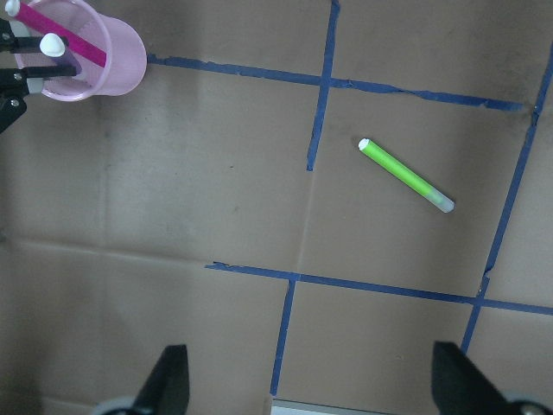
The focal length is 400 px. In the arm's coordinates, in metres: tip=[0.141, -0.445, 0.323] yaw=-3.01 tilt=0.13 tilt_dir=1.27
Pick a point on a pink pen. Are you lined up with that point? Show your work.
Pink pen: pixel (78, 43)
Where the gripper would land: (303, 199)
Offset right in the picture ~ -0.213 m
Offset up in the picture ~ 0.166 m
Picture right, in the arm's axes = (cos(yaw), sin(yaw)) = (cos(-3.01), sin(-3.01)) = (-0.991, -0.131)
Picture up, in the arm's axes = (-sin(yaw), cos(yaw)) = (0.131, -0.991)
Move = offset right * picture right + offset up * picture up = -0.213 * (-0.991, -0.131) + 0.166 * (0.131, -0.991) = (0.233, -0.137) m
New position = tip + move = (0.141, -0.445) + (0.233, -0.137) = (0.374, -0.582) m
Distance to move = sqrt(0.233**2 + (-0.137)**2) = 0.270 m
Lined up (within 0.02 m)? 0.270 >= 0.02, so no
